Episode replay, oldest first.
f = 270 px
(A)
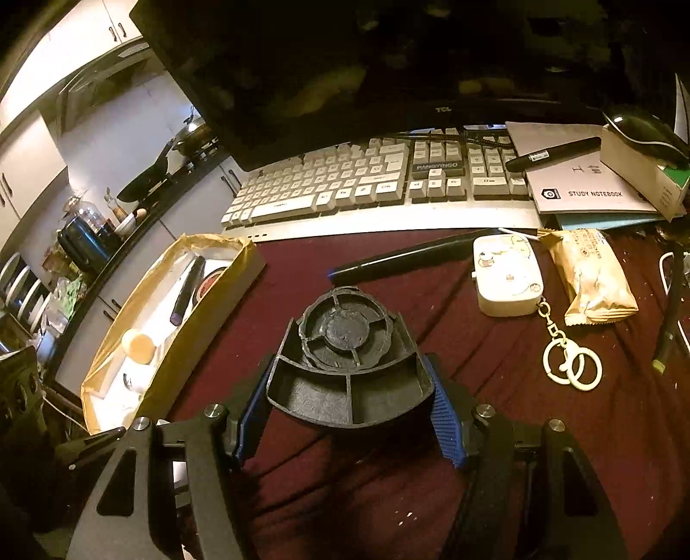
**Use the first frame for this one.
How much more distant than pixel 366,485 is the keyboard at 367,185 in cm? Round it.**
Compared with pixel 366,485, the keyboard at 367,185 is farther from the lens by 14 centimetres.

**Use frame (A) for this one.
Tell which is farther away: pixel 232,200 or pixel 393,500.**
As for pixel 232,200 and pixel 393,500, the farther away is pixel 232,200.

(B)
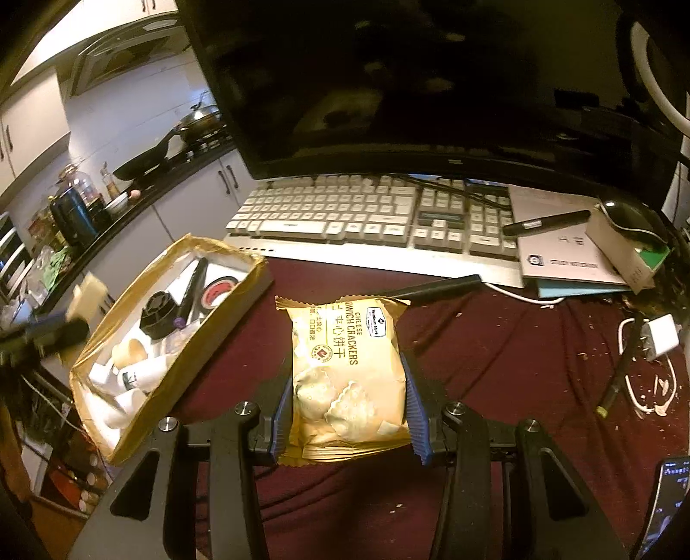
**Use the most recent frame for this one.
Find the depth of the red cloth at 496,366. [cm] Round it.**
The estimated depth of the red cloth at 496,366 from the camera is 17 centimetres.

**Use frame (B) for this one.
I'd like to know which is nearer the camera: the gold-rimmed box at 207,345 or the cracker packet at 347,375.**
Of the gold-rimmed box at 207,345 and the cracker packet at 347,375, the shallower in depth is the cracker packet.

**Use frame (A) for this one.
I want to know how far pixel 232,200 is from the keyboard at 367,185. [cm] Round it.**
From pixel 232,200 to the keyboard at 367,185 it is 97 centimetres.

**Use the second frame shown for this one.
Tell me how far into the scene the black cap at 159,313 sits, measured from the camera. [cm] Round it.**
As far as I can tell, the black cap at 159,313 is 25 centimetres from the camera.

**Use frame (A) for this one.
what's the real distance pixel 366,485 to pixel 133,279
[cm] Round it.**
Pixel 366,485 and pixel 133,279 sit about 97 centimetres from each other.

